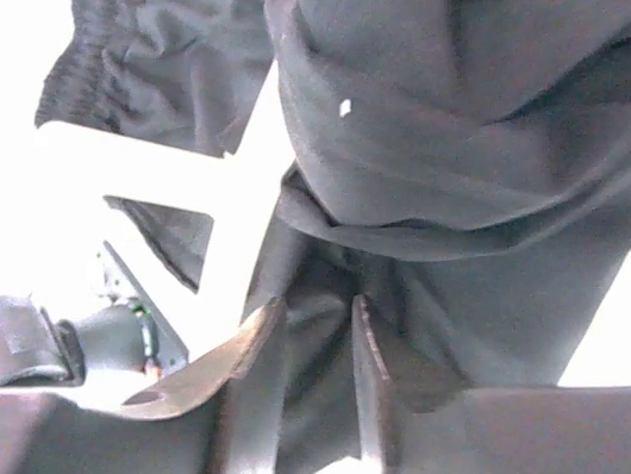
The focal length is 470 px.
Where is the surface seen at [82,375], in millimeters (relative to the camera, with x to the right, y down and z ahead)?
(-172, 102, 350)

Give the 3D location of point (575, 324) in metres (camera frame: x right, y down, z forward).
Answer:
(0.095, 0.032, 0.167)

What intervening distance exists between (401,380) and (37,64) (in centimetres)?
57.6

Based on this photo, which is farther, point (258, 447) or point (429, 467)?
point (258, 447)

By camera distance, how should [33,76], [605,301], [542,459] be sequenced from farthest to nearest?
[33,76], [605,301], [542,459]

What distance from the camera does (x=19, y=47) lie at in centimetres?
50.4

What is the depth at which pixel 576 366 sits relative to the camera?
18.1 cm

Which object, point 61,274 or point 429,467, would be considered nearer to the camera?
point 429,467

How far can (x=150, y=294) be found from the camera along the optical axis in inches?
15.95

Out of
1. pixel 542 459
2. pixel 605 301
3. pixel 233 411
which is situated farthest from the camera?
pixel 605 301

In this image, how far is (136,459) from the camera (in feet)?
0.159

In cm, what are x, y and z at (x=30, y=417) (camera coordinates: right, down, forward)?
(-2.0, 1.3, 3.4)

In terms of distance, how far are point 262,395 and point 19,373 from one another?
269mm

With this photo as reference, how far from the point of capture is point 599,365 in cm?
17.6

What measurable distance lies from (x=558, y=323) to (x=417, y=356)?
0.103m

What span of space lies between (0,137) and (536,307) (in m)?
0.588

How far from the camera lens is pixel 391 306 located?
0.622 feet

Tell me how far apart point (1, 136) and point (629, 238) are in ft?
2.004

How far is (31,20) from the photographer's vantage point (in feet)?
1.629

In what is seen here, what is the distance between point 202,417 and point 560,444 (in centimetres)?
4.5

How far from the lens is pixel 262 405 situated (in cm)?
10.3

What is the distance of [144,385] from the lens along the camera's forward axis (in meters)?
0.408

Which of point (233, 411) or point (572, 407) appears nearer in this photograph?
point (572, 407)
